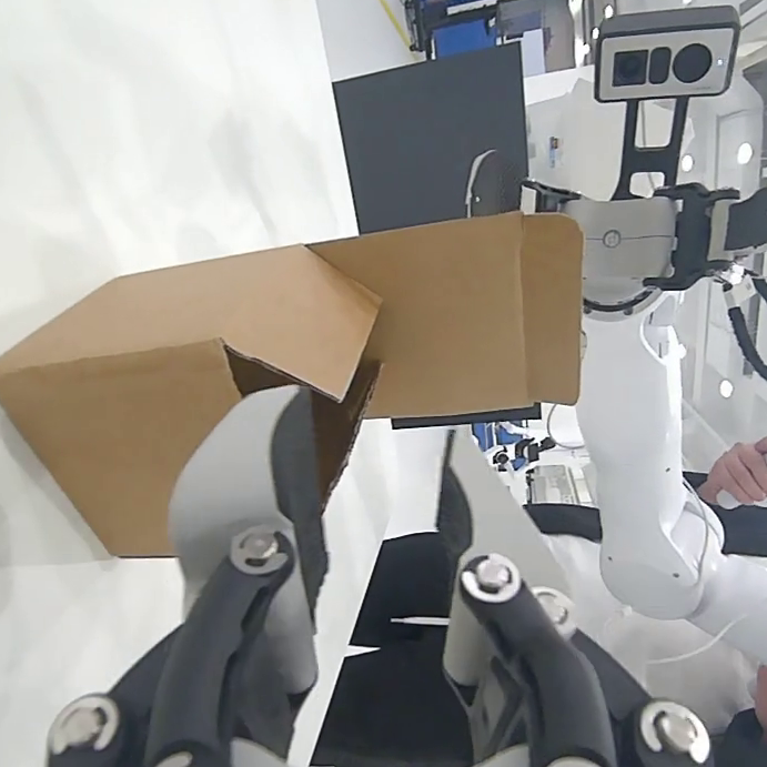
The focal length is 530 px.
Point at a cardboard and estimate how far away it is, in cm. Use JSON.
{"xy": [445, 318], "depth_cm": 20.1}
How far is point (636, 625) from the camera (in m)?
0.684
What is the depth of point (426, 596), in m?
0.834
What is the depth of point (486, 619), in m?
0.079
